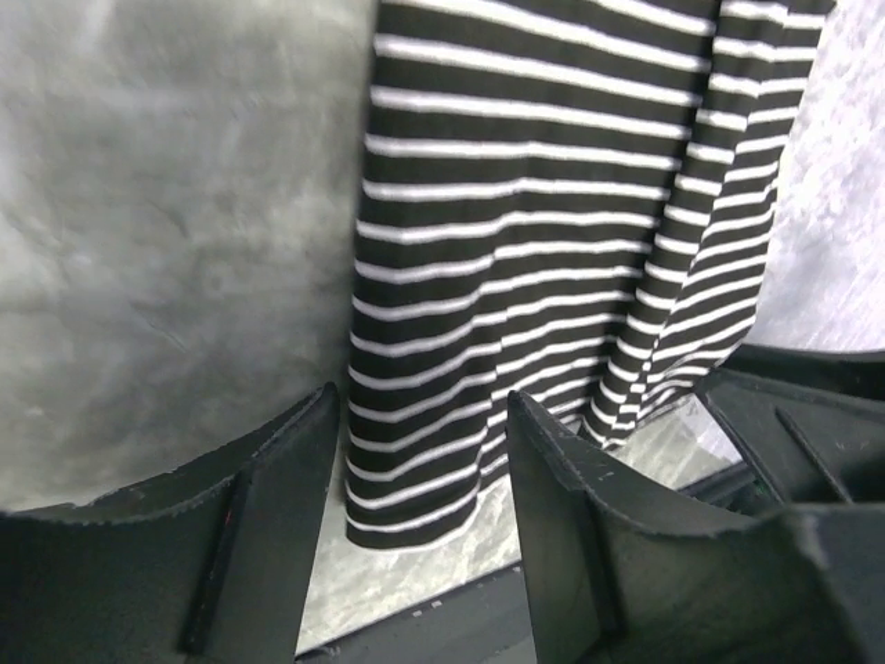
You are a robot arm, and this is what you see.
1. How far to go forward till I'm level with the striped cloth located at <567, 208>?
Approx. 5.1 centimetres.
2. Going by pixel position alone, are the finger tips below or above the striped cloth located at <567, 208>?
Below.
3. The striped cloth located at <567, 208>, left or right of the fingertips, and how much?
Right by 4.3 centimetres.
